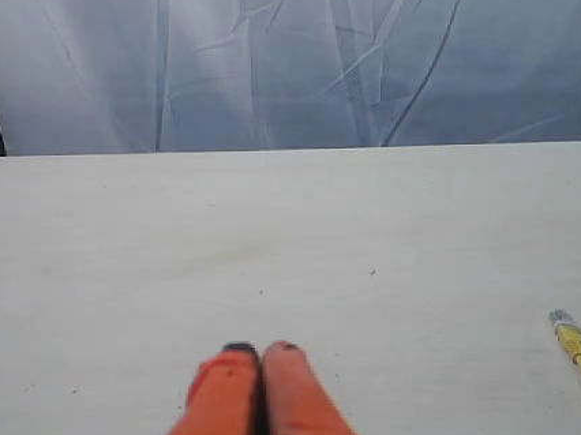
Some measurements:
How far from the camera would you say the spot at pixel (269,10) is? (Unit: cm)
77.4 cm.
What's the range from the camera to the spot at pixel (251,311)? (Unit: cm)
46.0 cm.
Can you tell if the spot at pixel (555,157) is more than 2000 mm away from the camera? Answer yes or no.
No.
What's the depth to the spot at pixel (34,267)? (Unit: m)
0.513 m.
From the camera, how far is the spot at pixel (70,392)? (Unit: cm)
39.4 cm.
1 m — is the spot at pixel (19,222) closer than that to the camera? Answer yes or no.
Yes.
